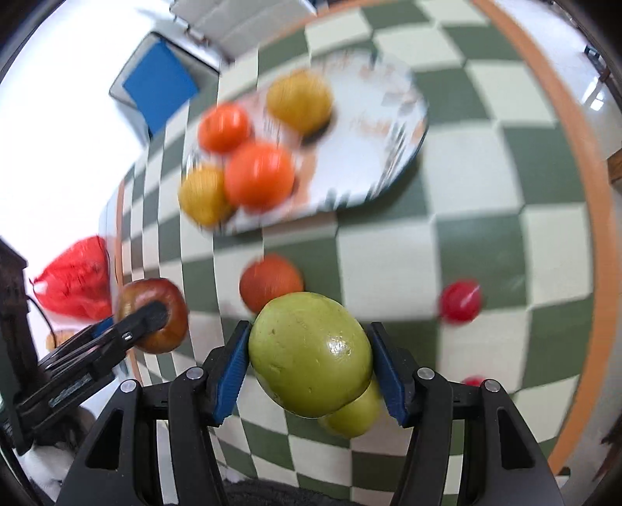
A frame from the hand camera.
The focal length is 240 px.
Prompt: Quick one: depth of the orange-red fruit @ (270, 280)? Roughly is fine. Answer in a sentence.
Response: The distance from the camera to the orange-red fruit @ (270, 280) comes out to 18cm.

Prompt: checking depth order, the small red fruit @ (461, 302) or the green apple @ (309, 354) nearer the camera? Answer in a sentence.
Response: Comparing how far the small red fruit @ (461, 302) and the green apple @ (309, 354) are from the camera, the nearer is the green apple.

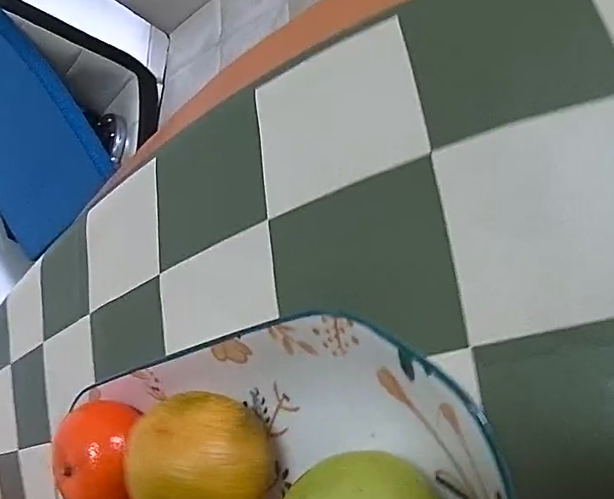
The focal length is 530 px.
Prompt: Quick one: depth of the spot at pixel (488, 480)? Roughly is fine. Answer in a sentence.
Response: The distance from the camera to the spot at pixel (488, 480) comes out to 13cm.

Prompt: checking depth order, the floral oval plate @ (487, 451) or the spot at pixel (519, 232) nearer the camera? Answer in a sentence.
Response: Comparing how far the floral oval plate @ (487, 451) and the spot at pixel (519, 232) are from the camera, the nearer is the floral oval plate @ (487, 451).

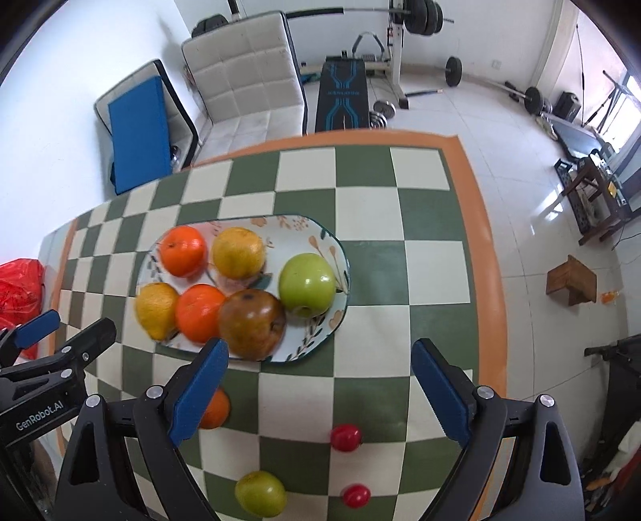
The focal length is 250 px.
Prompt: Quick one: depth of the shiny green apple @ (307, 283)? Roughly is fine. Answer in a sentence.
Response: The distance from the camera to the shiny green apple @ (307, 283) comes out to 21cm.

Prompt: checking depth order, the spot at pixel (347, 249) or the spot at pixel (516, 354) nearer the camera? Answer in a sentence.
Response: Comparing how far the spot at pixel (347, 249) and the spot at pixel (516, 354) are from the camera, the nearer is the spot at pixel (347, 249).

